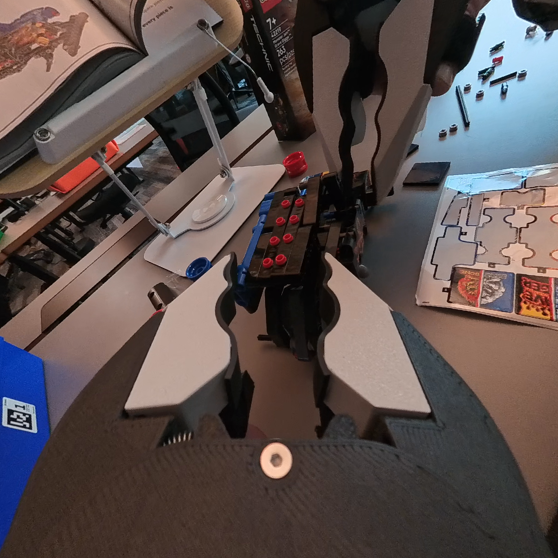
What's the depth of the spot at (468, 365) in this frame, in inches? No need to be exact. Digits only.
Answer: 6
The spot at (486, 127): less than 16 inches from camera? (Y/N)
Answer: Y
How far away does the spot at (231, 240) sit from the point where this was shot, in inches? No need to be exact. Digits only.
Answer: 13
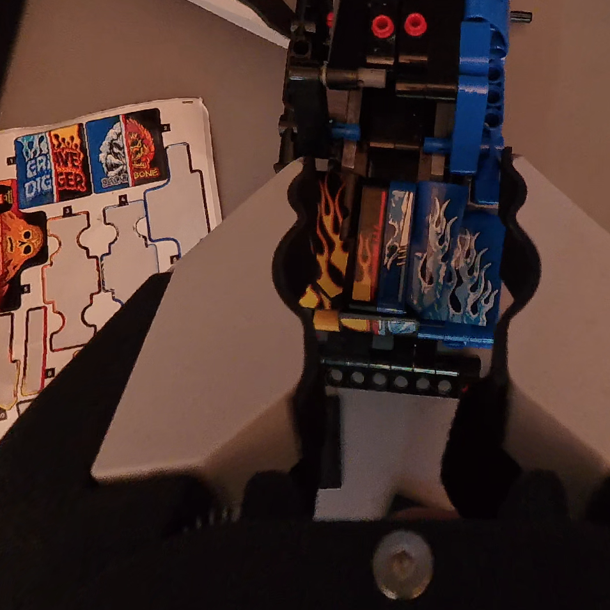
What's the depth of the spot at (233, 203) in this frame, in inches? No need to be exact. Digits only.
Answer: 9
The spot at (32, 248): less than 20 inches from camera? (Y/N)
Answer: Y
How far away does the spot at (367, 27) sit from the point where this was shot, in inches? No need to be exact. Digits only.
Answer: 5
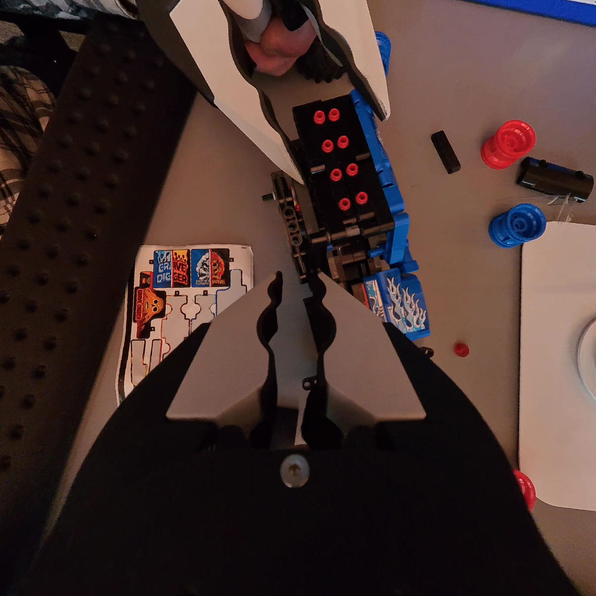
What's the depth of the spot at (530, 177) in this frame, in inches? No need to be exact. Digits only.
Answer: 8
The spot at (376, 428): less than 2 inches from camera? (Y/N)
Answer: N
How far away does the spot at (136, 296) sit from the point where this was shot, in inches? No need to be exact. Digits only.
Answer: 8
